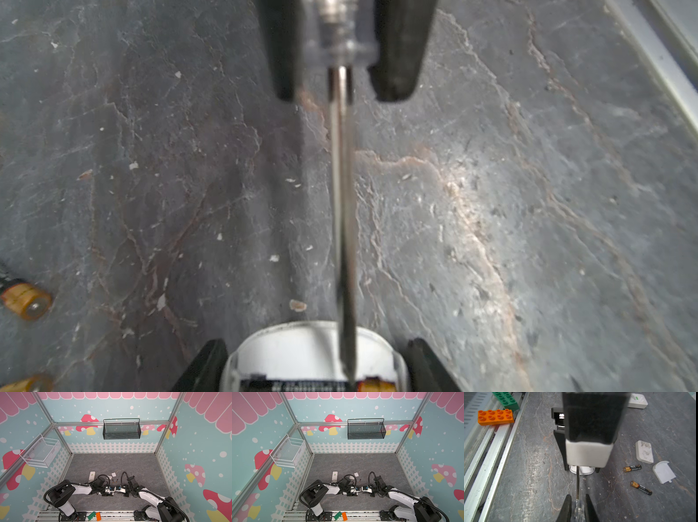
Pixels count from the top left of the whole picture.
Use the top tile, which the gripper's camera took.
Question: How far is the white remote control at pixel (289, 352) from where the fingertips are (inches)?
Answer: 0.4

